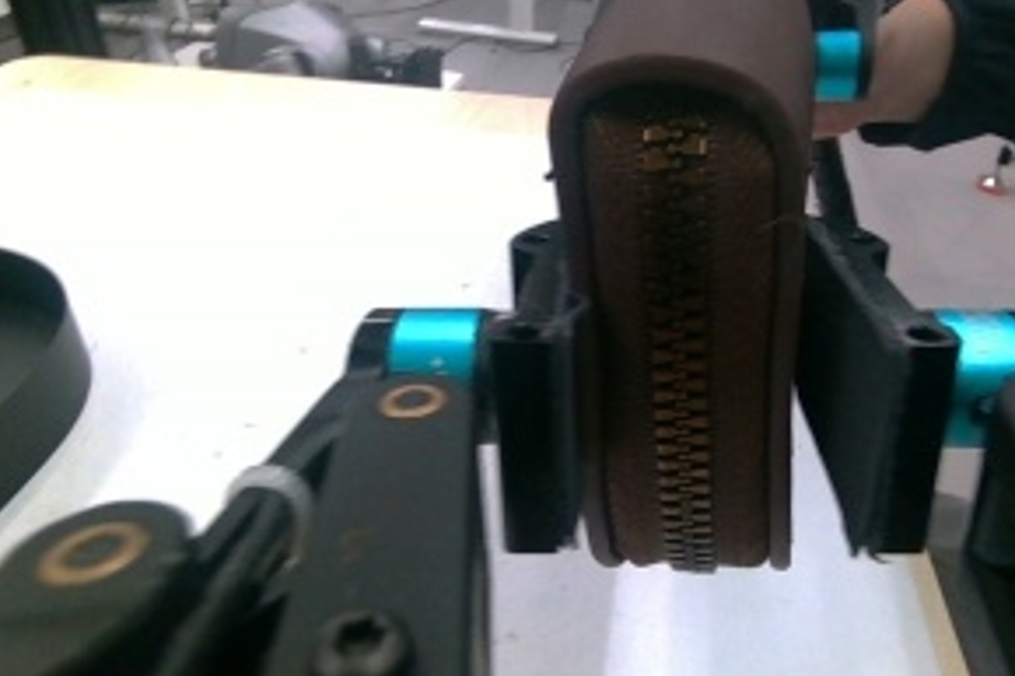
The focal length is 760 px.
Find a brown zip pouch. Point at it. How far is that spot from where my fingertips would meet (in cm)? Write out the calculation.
Where the fingertips would meet: at (688, 323), depth ≈ 11.4 cm
Brown zip pouch: at (680, 106), depth ≈ 7.7 cm
Ahead = object depth − fingertip depth = 7.7 − 11.4 = -3.7 cm
Right of the fingertips ≈ -0.4 cm
Down from the fingertips ≈ -2.4 cm
Straight-line distance = √(ahead² + right² + down²) = √((-3.7)² + (-0.4)² + (-2.4)²) = 4.4 cm
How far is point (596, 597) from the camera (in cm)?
22.3
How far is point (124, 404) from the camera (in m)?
0.269
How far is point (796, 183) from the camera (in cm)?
7.9
